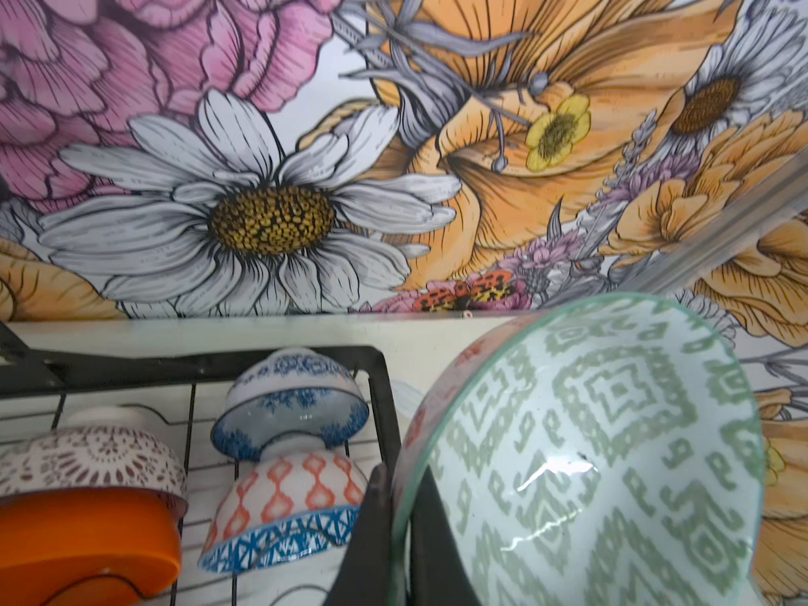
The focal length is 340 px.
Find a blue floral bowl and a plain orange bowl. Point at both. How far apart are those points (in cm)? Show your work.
Blue floral bowl: pixel (314, 388), depth ≈ 23.5 cm
Plain orange bowl: pixel (82, 546), depth ≈ 16.6 cm
Offset across the image ≈ 11.0 cm
Depth offset = 23.5 - 16.6 = 6.9 cm
Total distance = √(offset across the image² + depth offset²) = √(11.0² + 6.9²) = 13.0 cm
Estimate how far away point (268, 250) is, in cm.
32.3
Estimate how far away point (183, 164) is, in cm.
24.2
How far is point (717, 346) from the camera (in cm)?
10.0
